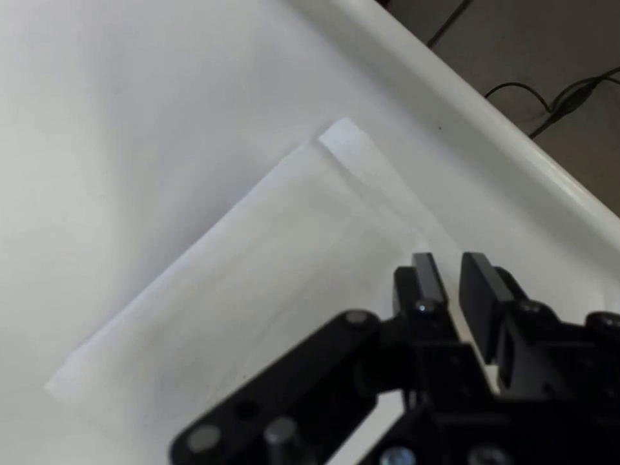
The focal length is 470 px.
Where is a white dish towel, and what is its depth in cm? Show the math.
Pixel: (298, 256)
Edge pixels: (114, 438), (414, 194)
Apparent size = sqrt((414 - 114)**2 + (438 - 194)**2) = 387 px
True size ~ 18.1 cm
Depth = focal length * true size / apparent size = 470 * 18.1 / 387 = 22.0 cm
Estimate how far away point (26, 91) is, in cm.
20.7
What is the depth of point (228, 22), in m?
0.22
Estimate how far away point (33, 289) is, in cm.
21.4
